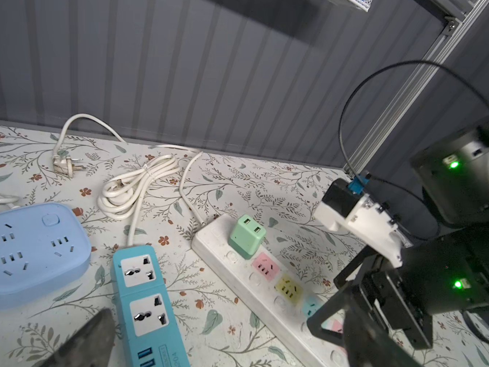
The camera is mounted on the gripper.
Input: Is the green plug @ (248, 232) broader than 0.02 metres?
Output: Yes.
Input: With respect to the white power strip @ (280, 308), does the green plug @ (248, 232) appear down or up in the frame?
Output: up
